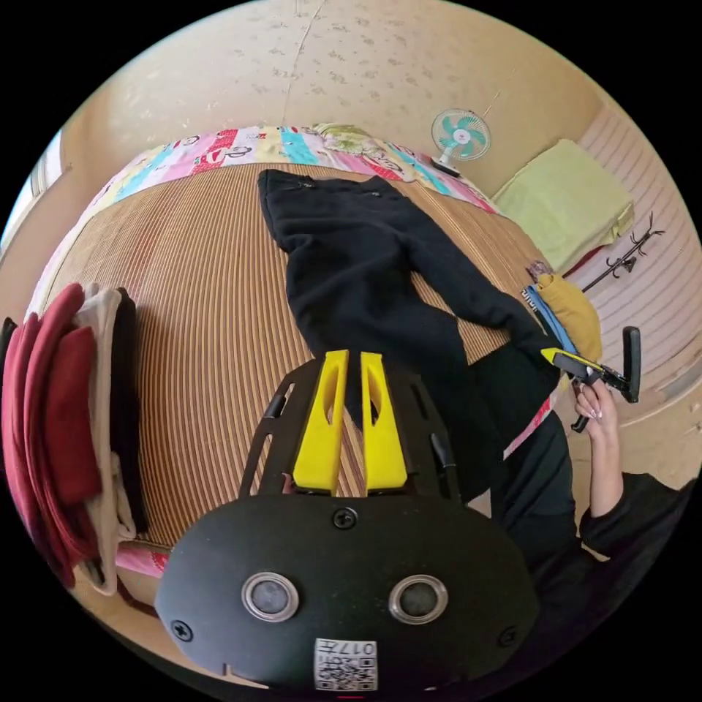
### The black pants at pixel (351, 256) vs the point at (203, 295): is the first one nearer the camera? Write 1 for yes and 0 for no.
0

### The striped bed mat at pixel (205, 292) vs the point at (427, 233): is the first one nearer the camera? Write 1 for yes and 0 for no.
1

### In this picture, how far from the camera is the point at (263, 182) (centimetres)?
36.5 cm

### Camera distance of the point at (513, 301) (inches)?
13.3 in

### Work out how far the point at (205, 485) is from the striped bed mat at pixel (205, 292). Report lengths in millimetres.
258 mm

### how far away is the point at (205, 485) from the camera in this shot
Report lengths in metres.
0.164 m

